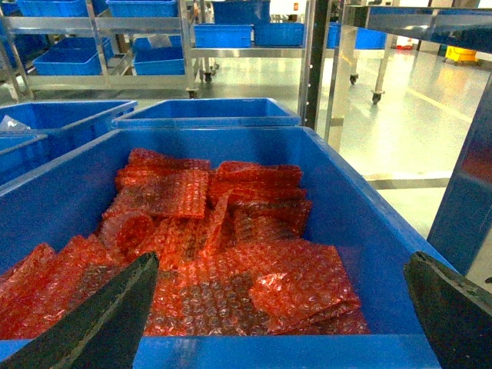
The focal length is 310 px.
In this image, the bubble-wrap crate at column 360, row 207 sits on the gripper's right.
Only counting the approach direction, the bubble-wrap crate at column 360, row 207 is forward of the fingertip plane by 15.1 centimeters.
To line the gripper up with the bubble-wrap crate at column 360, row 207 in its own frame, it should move 8.4 centimeters right and 7.7 centimeters down.
